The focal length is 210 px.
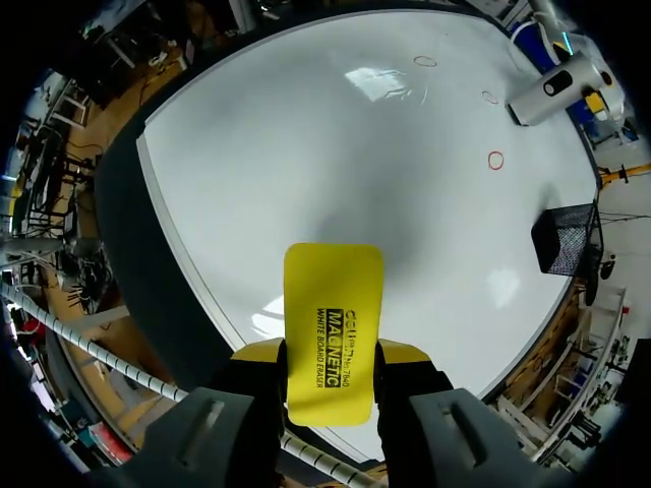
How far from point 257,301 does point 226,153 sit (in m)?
0.147

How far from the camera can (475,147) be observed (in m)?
0.186

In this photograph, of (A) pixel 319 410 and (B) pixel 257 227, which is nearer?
(A) pixel 319 410

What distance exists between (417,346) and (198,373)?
0.241 metres

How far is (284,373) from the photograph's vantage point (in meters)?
0.083

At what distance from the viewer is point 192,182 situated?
0.585 feet

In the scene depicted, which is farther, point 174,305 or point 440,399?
point 174,305

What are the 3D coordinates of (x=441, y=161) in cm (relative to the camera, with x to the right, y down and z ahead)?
(11.3, -9.0, 18.5)

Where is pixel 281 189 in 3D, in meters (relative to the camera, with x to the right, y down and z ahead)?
(-0.044, -0.052, 0.181)

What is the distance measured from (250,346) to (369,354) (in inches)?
2.18

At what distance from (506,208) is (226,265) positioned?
1.014ft

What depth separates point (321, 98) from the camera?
18.1cm

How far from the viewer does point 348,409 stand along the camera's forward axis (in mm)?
88

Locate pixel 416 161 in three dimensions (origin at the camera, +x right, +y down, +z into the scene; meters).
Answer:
(0.083, -0.085, 0.184)

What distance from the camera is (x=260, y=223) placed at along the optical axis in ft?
0.592

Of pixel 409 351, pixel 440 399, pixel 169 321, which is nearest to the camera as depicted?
pixel 440 399

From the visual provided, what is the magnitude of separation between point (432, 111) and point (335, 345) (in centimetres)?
24.6

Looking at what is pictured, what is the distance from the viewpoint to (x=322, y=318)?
9.2cm

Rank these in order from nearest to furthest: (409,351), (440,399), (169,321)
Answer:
(440,399) → (409,351) → (169,321)

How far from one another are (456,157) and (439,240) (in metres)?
0.095

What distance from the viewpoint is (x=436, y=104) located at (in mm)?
185

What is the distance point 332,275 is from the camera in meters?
0.096
